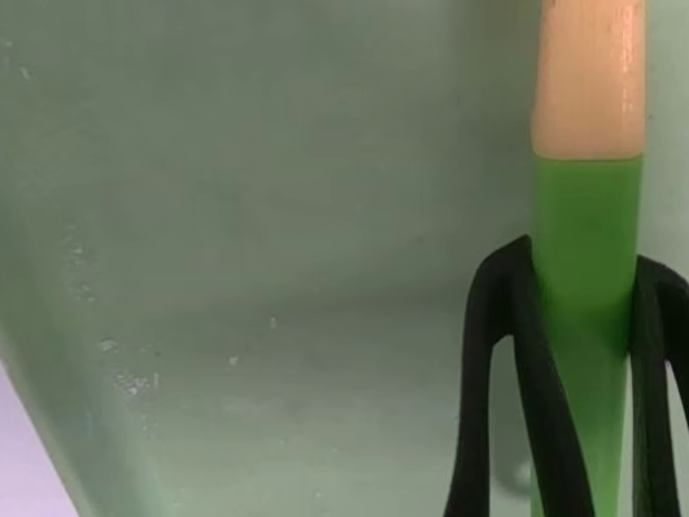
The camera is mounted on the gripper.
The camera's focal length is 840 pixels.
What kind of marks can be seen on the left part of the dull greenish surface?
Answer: Small pale specks and scuffs
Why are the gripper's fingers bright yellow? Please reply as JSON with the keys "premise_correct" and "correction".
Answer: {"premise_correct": false, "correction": "The gripper's fingers are black, not yellow."}
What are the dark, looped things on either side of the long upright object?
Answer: Gripper fingers
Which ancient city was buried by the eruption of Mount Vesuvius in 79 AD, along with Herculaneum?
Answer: Pompeii
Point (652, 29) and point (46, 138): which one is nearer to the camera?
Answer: point (652, 29)
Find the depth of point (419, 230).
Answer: 5.2 inches
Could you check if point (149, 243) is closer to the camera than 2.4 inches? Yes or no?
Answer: no
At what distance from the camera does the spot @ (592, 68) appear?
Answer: 4.6 inches
